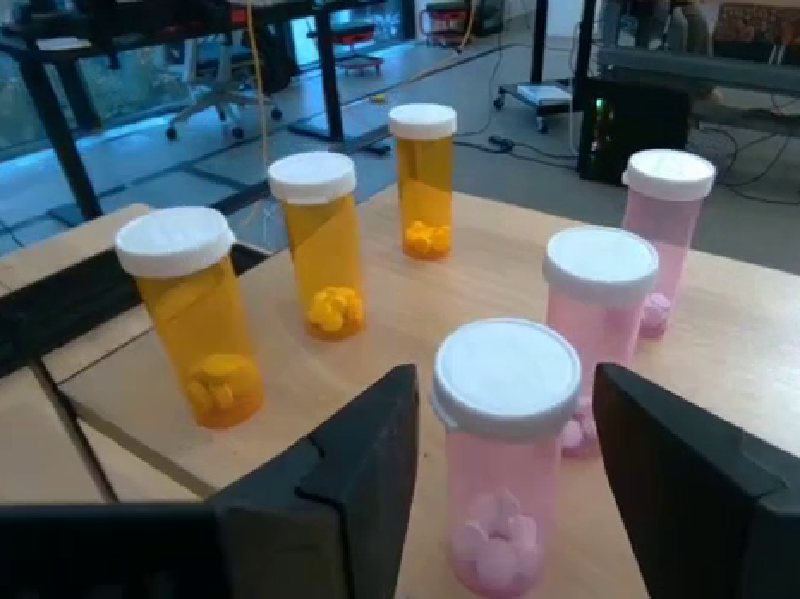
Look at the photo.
camera depth of the pink medicine bottle @ (598, 261) (centimetres): 13.0
estimated width of the white cap @ (507, 375) (centimetres): 2.6
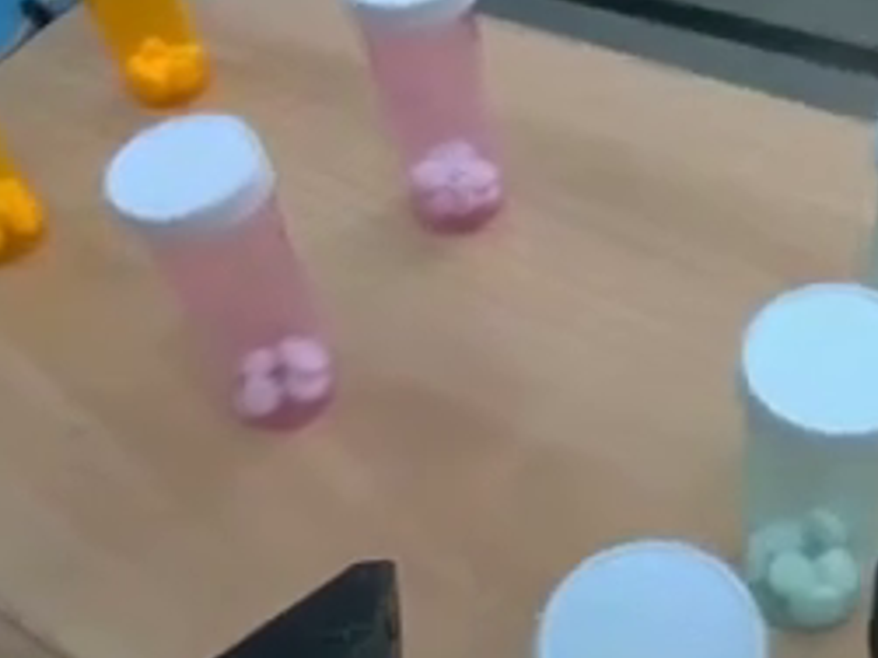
camera depth of the white cap @ (652, 624) (centimetres): 13.0
estimated width of the pink bottle @ (187, 176) (centimetres): 2.2
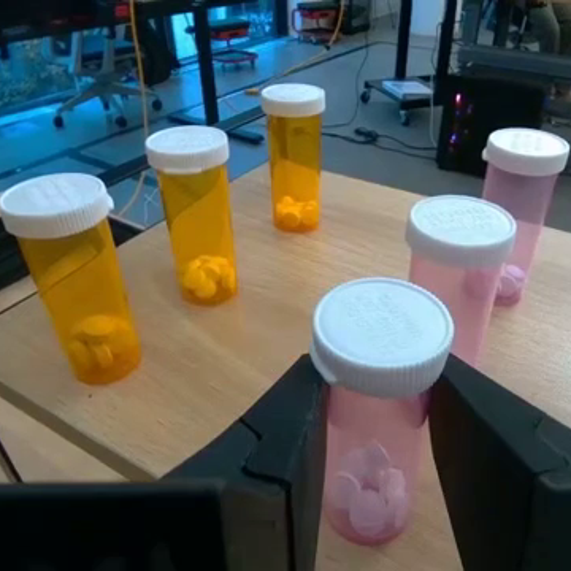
camera depth of the pink medicine bottle @ (460, 229) (centimetres): 12.6
